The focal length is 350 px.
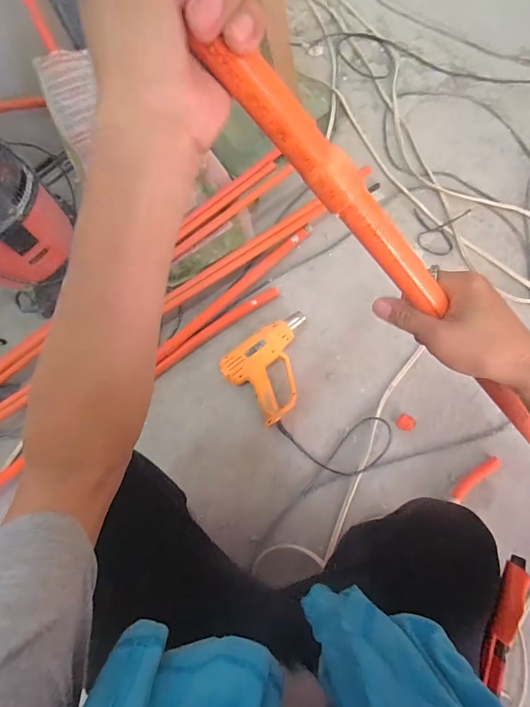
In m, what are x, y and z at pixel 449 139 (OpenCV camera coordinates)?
(0.566, -0.653, 1.085)

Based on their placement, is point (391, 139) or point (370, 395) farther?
point (391, 139)

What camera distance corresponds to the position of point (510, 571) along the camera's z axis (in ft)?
1.146

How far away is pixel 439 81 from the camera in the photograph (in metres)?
1.234

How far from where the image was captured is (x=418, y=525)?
39.5 cm

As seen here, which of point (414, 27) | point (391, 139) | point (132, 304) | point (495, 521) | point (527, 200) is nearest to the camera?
point (132, 304)

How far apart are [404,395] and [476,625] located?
0.506m

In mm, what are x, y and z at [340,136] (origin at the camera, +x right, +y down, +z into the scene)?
(239, -680, 1120)

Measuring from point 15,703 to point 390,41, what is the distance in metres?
1.809

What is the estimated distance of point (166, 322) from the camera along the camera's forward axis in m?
0.893

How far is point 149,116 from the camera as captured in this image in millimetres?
174

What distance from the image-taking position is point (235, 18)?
17.5cm

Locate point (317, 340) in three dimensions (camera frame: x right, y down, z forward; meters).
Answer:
(0.133, -0.030, 0.878)

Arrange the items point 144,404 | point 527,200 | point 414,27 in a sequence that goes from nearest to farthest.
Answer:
point 144,404 → point 527,200 → point 414,27

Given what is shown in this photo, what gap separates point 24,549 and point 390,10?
200.5cm

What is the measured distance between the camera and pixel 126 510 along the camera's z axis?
1.500 ft

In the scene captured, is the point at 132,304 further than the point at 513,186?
No

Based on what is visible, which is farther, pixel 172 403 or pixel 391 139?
pixel 391 139

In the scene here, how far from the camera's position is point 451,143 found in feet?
3.541

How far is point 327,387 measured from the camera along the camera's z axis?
83.5 centimetres

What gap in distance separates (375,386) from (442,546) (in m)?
0.464

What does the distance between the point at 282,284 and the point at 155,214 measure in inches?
29.66

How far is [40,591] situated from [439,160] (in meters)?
1.303
